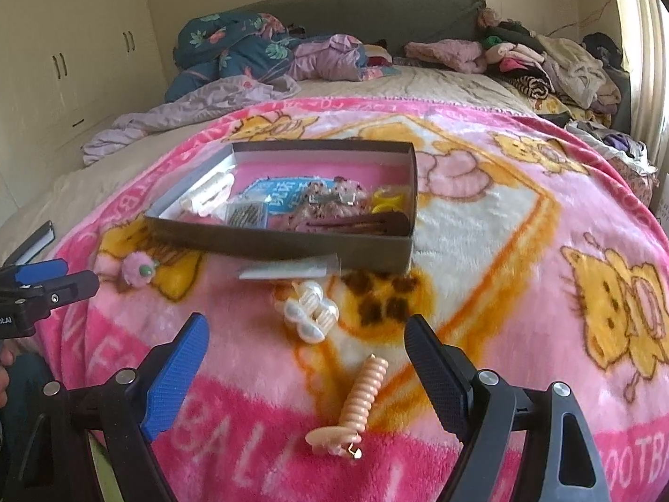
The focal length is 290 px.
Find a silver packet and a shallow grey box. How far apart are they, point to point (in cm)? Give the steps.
Silver packet: pixel (288, 270), depth ≈ 22.5 cm
Shallow grey box: pixel (281, 242), depth ≈ 25.6 cm
Offset in the image plane ≈ 2.4 cm
Depth offset = 25.6 - 22.5 = 3.1 cm
Straight-line distance = √(offset in the image plane² + depth offset²) = √(2.4² + 3.1²) = 3.9 cm
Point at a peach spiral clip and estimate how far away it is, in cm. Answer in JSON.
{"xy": [358, 406], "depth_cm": 15.9}
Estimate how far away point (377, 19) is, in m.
1.494
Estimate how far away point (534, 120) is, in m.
0.513
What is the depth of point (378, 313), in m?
0.221
